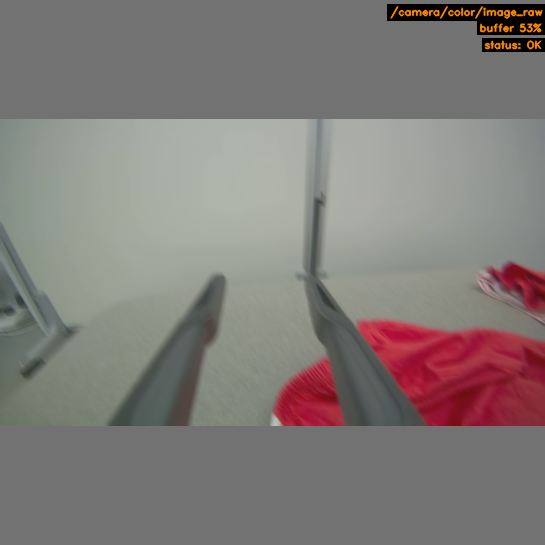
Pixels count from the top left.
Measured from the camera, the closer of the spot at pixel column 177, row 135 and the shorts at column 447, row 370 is the shorts at column 447, row 370.
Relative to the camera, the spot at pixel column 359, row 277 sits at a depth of 46.7cm.
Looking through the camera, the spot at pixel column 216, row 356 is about 27.8cm away.
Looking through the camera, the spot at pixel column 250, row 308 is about 37.4cm away.
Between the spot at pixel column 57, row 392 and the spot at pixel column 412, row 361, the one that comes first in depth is the spot at pixel column 412, row 361.
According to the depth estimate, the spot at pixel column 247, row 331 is 31.7cm from the camera.
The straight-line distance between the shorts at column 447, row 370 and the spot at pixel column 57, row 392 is 43.7cm.
